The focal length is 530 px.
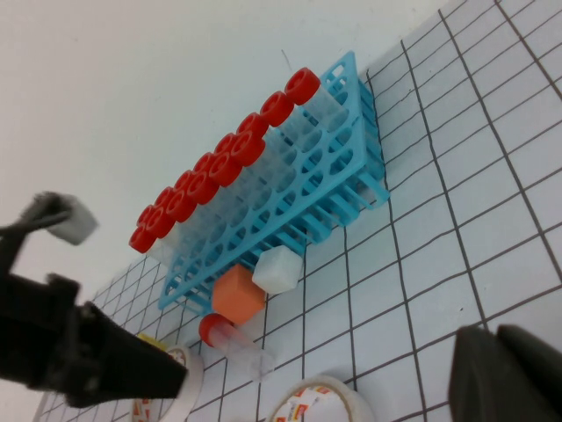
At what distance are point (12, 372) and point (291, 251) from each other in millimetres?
224

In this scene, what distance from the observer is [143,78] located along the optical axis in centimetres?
61.0

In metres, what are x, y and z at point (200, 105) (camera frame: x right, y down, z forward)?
(-0.087, -0.135, 0.630)

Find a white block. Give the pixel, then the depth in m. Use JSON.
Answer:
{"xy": [281, 272], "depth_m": 0.428}

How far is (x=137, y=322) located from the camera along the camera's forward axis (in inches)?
26.13

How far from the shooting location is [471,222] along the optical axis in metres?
0.342

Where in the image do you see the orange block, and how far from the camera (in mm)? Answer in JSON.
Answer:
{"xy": [238, 294], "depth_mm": 441}

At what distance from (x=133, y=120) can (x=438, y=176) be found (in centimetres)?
40.0

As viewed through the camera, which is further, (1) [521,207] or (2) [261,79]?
(2) [261,79]

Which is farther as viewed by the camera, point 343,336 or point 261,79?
point 261,79

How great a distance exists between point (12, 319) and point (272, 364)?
0.617 ft

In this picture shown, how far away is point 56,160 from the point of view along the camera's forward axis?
0.699 m

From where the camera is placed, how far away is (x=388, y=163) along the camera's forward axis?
17.49 inches

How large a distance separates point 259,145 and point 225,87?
0.200 meters

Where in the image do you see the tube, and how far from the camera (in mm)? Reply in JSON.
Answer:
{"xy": [235, 345], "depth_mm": 419}

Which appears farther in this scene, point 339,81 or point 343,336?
point 339,81

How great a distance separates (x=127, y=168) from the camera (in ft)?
2.305

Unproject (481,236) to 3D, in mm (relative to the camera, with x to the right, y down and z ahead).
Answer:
(128, 11, 330)

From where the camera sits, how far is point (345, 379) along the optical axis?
0.343m

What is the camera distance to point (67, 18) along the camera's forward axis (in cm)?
56.3
